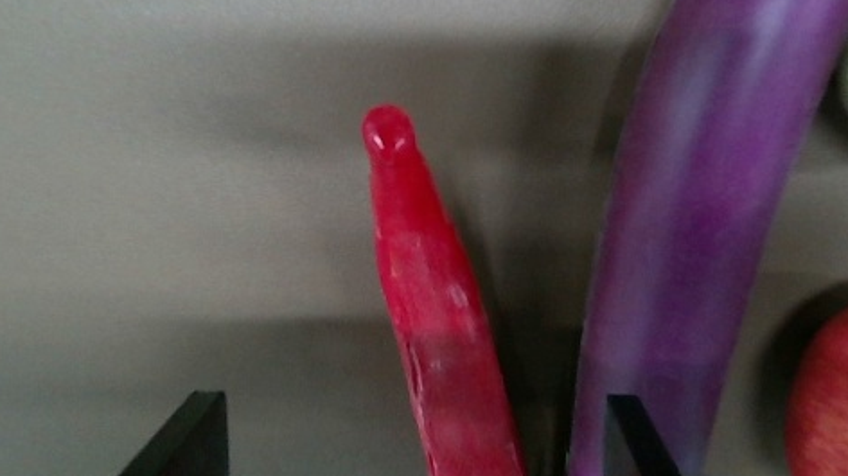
forward distance from the gripper tips along the gripper's axis to the chili = 0.7 inches
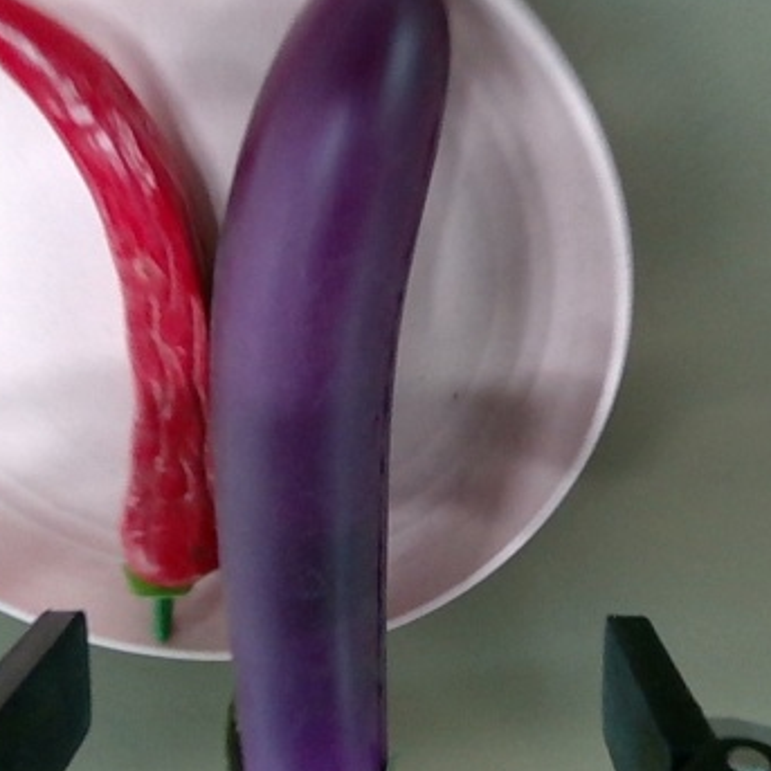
forward distance from the gripper tips along the gripper's axis to the pink plate @ (556,320) = 1.7 inches
